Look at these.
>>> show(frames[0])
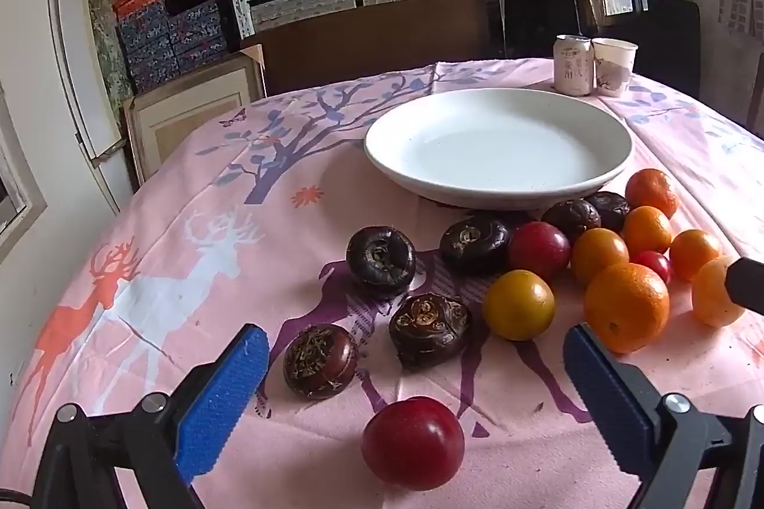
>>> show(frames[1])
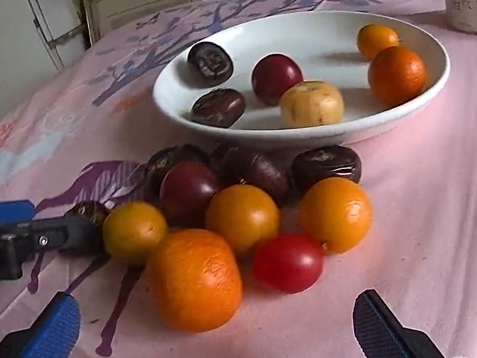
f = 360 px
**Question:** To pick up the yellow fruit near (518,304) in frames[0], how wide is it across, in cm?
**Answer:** approx. 3.7 centimetres

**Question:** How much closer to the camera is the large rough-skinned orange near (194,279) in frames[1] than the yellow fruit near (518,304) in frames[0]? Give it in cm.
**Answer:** 3.0 centimetres

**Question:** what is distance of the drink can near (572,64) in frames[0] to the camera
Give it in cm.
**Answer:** approx. 45.7 centimetres

